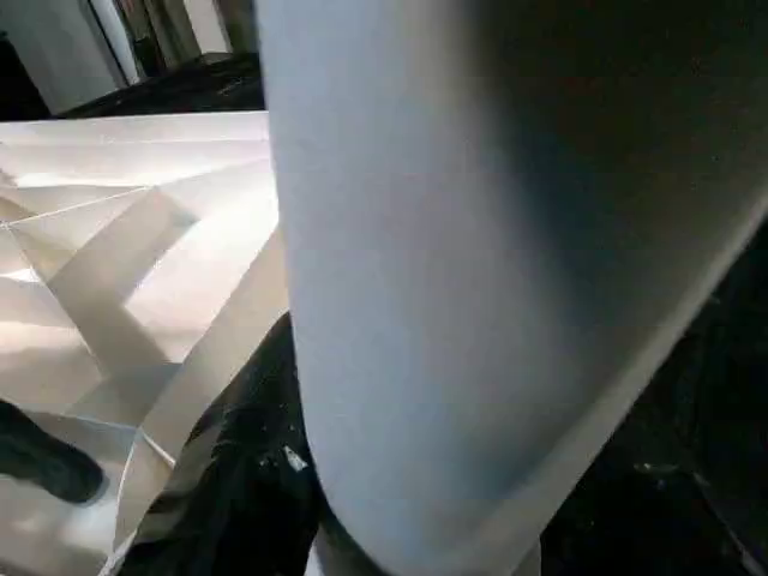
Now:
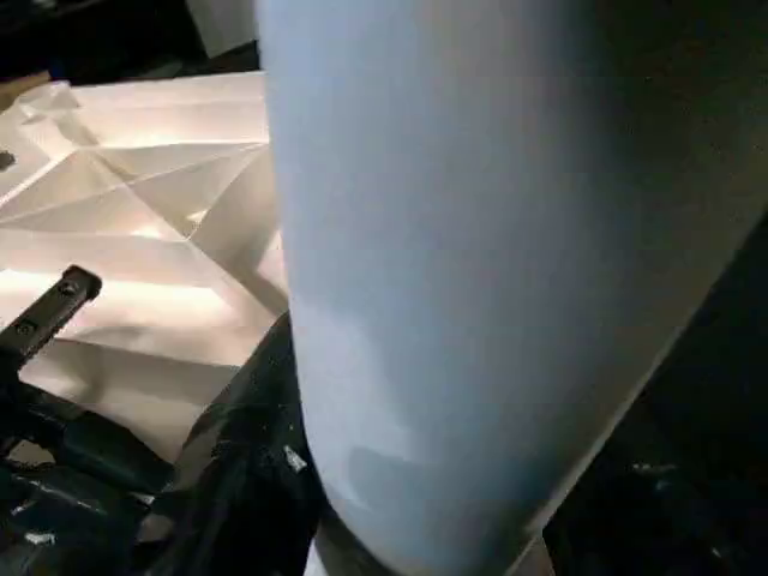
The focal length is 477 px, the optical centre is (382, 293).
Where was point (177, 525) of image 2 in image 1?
on the gripper
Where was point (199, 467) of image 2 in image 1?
on the gripper
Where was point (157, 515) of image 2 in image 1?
on the gripper
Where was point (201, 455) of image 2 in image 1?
on the gripper
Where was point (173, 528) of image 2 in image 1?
on the gripper
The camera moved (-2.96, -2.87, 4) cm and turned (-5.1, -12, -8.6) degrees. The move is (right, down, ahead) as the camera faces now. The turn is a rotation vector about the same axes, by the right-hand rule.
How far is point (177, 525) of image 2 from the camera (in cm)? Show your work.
In image 1: it moves with the camera, so can't triangulate
Depth by eye ≈ 6.2 cm
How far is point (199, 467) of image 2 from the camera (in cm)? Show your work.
In image 1: it moves with the camera, so can't triangulate
Depth by eye ≈ 6.8 cm
